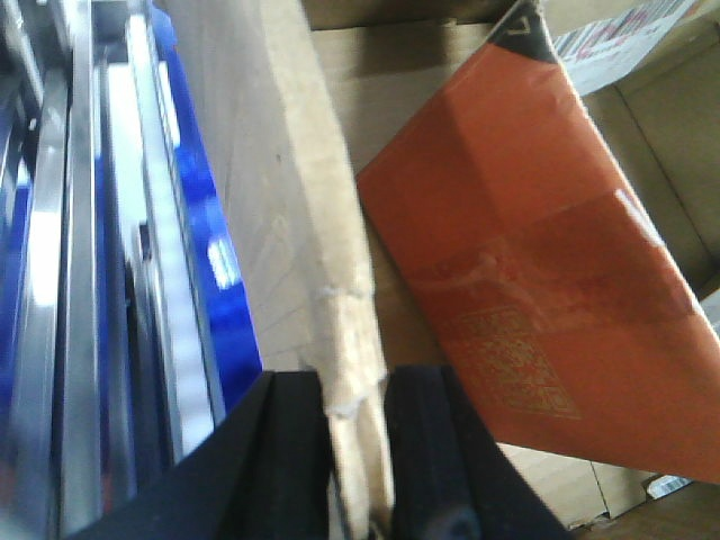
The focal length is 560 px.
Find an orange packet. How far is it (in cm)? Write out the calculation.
Location: (529, 249)
Opposite edges: (440, 90), (649, 470)
Size in the image = √((649 - 440)² + (470 - 90)²) = 434 px
Physical size ≈ 15.1 cm
Depth = focal length · physical size / size in the image = 560 · 15.1 / 434 = 19.5 cm
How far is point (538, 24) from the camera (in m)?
0.15
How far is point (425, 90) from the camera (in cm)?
32.8
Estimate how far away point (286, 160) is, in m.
0.09
